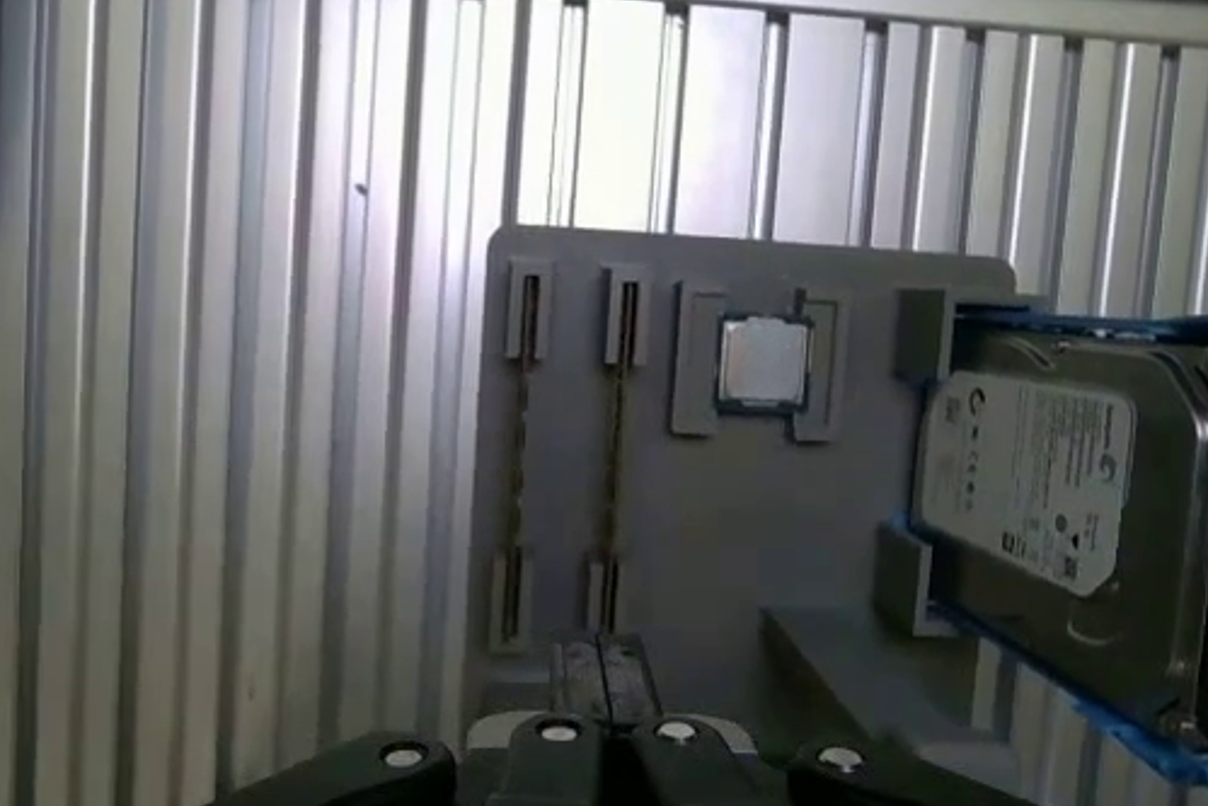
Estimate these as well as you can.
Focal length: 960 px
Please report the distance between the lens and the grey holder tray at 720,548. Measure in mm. Estimated at 374 millimeters.
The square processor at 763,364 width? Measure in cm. roughly 3.4 centimeters
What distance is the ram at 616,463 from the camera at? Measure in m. Around 0.366 meters.
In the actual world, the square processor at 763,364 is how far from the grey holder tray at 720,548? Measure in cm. Close to 7.5 centimeters.
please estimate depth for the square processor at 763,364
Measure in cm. Looks like 35.9 centimeters.
